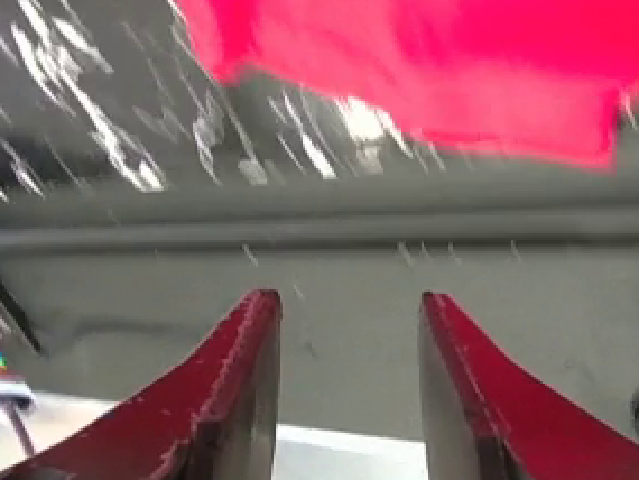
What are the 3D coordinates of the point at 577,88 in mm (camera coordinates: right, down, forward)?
(79, -46, 264)

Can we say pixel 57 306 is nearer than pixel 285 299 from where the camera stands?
No

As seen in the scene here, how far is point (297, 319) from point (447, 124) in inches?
6.33

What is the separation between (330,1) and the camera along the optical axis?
0.296m

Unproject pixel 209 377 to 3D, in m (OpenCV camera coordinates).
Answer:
(-0.013, 0.016, 0.105)

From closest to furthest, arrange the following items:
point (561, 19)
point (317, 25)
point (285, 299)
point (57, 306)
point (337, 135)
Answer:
point (561, 19)
point (317, 25)
point (337, 135)
point (285, 299)
point (57, 306)

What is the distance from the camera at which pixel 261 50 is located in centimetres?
32.4

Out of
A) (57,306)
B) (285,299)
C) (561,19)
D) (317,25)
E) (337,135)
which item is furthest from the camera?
(57,306)

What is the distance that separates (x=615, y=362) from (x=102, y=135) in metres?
0.251

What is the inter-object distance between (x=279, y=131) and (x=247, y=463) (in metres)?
0.262

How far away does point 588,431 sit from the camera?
0.088 meters

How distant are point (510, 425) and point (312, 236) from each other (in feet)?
0.982

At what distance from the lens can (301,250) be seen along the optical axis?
0.396 m

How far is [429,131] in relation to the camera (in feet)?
1.016

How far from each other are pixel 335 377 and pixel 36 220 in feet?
0.628

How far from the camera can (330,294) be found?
0.405m

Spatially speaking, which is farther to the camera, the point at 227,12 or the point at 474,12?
the point at 227,12

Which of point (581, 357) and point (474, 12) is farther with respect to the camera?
point (581, 357)

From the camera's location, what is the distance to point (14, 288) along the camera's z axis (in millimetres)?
557

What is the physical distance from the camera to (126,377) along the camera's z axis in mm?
553

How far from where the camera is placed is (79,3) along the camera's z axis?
1.200 feet

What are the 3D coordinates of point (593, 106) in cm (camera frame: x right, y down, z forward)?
(8.4, -4.1, 26.6)

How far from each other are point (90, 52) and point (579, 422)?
33.4cm
